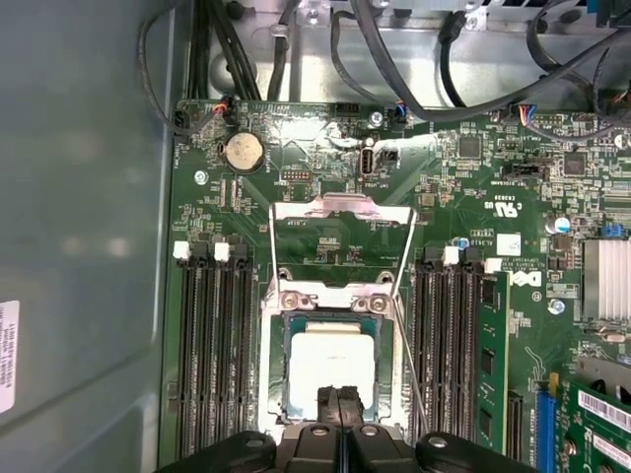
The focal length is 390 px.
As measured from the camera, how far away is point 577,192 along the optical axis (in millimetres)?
212

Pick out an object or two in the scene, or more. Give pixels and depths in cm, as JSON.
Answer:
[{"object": "motherboard socket", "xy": [278, 302], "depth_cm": 20.6}, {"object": "cpu", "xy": [330, 361], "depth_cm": 20.0}]

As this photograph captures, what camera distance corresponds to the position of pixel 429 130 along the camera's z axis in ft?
0.703

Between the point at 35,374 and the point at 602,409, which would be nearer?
the point at 35,374

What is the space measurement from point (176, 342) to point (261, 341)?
4.5 centimetres

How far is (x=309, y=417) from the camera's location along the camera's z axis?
0.198 meters

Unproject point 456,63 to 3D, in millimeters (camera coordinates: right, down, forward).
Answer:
(85, -105, 229)

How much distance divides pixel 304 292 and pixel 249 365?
4.9 cm

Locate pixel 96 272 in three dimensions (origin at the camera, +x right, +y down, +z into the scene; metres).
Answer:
(-0.083, 0.012, 0.148)

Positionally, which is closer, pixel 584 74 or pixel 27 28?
pixel 27 28

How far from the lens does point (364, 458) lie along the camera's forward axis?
93mm

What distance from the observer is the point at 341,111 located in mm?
210

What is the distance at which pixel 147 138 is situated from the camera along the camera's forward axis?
188mm

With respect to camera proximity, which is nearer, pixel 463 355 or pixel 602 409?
pixel 602 409

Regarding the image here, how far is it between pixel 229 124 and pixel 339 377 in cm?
14.6

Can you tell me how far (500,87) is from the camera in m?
0.228

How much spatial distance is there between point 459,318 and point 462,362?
0.075ft

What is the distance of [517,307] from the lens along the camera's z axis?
0.210 m
